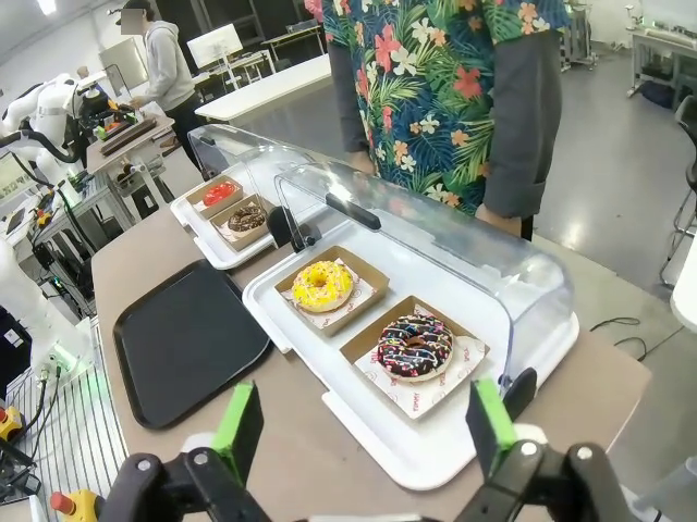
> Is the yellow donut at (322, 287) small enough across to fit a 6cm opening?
Nope.
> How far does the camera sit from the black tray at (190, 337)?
64.0cm.
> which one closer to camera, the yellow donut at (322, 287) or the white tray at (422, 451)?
The white tray.
